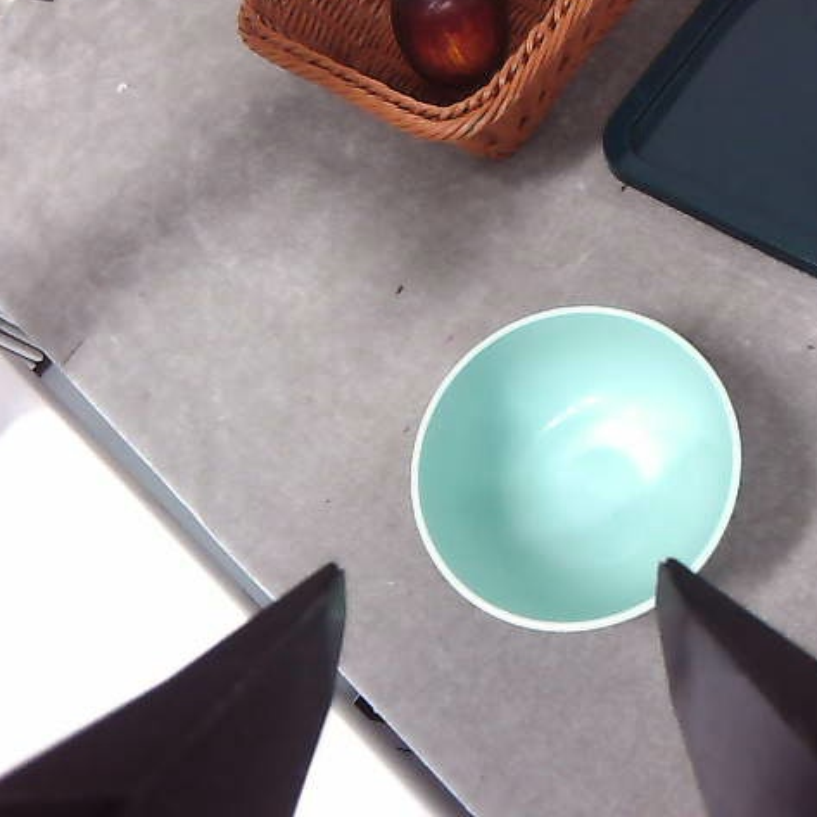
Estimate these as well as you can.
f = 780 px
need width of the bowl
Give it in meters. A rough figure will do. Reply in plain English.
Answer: The physical width of the bowl comes out to 0.12 m.
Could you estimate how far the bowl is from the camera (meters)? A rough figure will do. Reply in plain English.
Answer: The bowl sits 0.34 m from the camera.
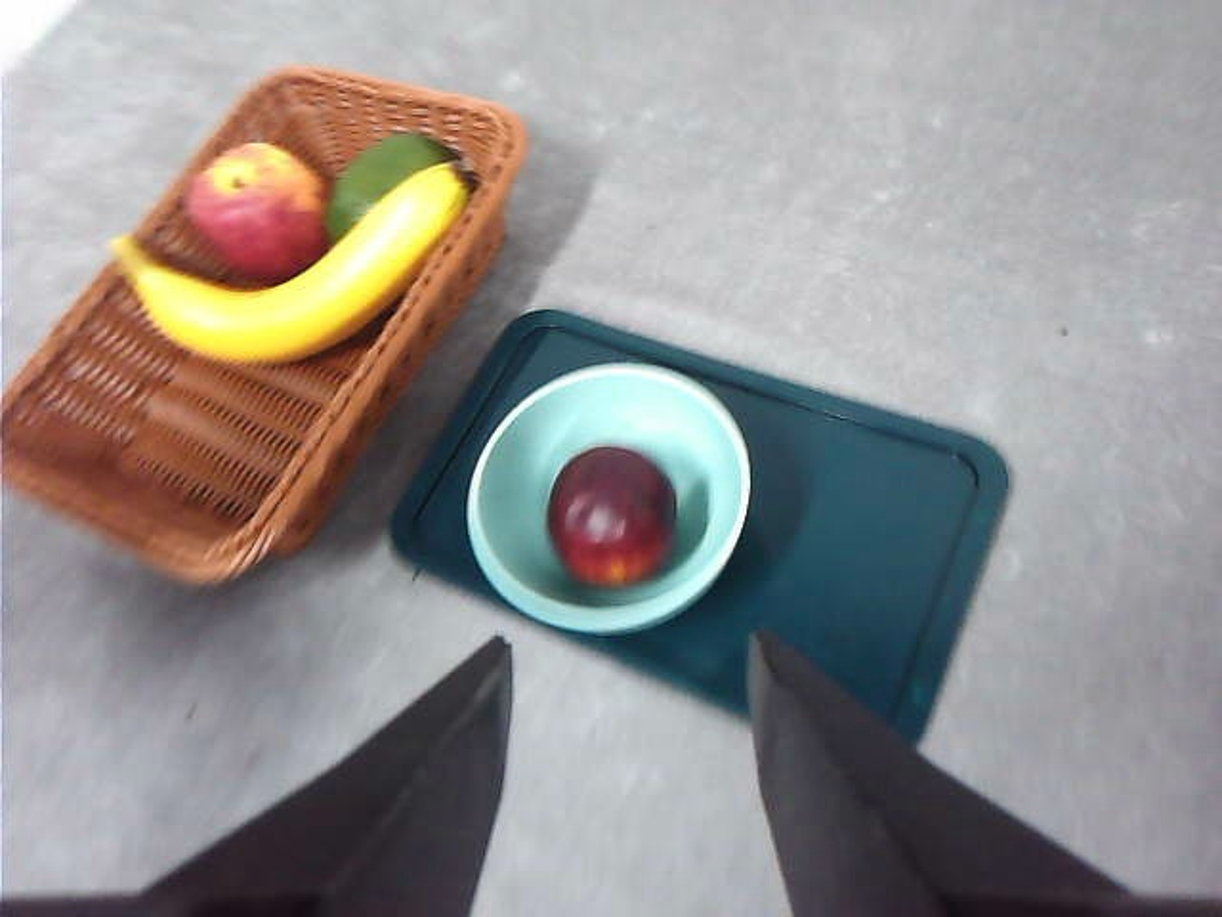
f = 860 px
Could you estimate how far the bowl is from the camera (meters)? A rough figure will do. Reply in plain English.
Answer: The bowl sits 0.39 m from the camera.
